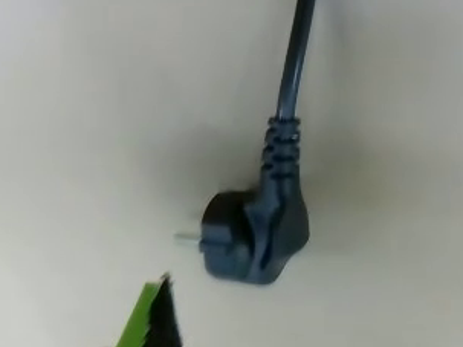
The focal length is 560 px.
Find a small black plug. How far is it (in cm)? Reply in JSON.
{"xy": [254, 228], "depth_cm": 20.3}
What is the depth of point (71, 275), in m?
0.258
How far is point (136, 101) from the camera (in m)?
0.223
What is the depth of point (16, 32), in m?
0.219
